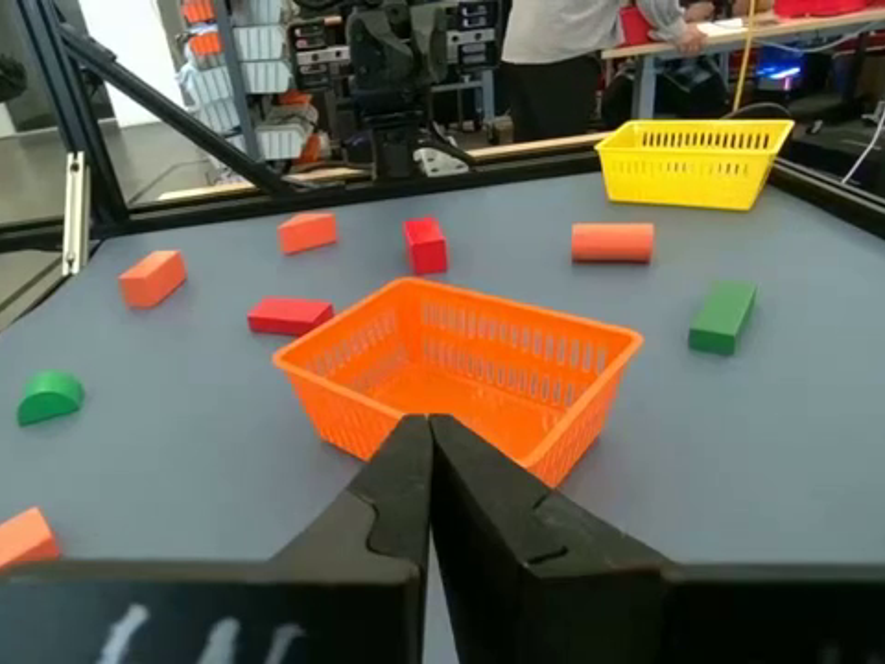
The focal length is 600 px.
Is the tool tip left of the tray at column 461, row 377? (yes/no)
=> Yes
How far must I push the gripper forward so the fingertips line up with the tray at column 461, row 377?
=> Around 22.7 centimeters
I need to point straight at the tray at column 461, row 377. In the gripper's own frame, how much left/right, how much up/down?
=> Right by 4.5 centimeters / down by 9.2 centimeters
